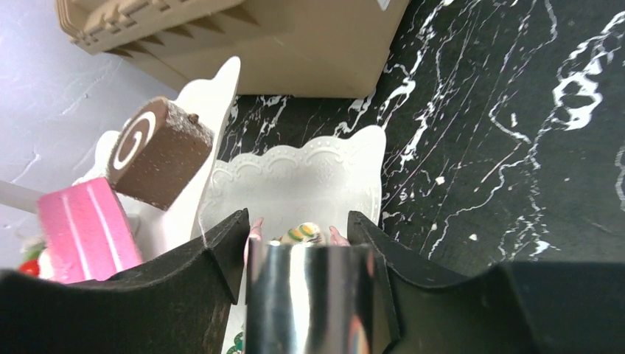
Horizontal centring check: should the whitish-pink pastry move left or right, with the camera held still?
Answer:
right
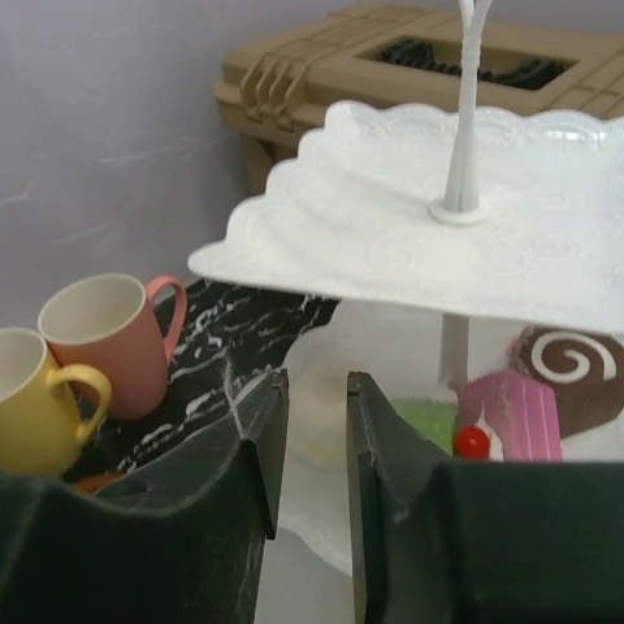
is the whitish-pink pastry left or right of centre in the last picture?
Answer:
right
